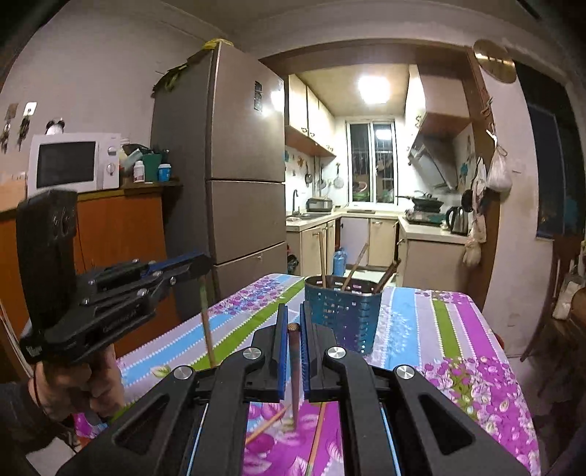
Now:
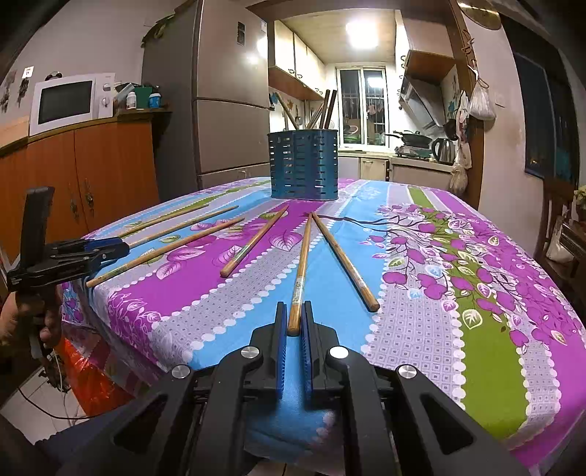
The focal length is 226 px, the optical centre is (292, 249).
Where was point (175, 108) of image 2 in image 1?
[187, 182]
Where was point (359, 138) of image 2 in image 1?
[368, 196]
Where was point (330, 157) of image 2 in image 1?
[372, 318]
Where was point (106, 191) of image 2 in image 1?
hidden
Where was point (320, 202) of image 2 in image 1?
hidden
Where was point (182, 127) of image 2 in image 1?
[195, 208]
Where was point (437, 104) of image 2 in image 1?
[449, 165]
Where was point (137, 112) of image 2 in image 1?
[145, 186]
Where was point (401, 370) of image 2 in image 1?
on the gripper
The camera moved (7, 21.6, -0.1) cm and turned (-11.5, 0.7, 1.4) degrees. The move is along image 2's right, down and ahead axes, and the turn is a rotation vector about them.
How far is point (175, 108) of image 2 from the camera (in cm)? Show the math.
Same point in image 1: (187, 182)
Lens distortion: too large to triangulate
Estimated depth ~ 81.1 cm
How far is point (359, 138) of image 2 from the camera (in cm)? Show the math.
Same point in image 1: (368, 196)
Lens distortion: too large to triangulate
Estimated depth ~ 309.9 cm
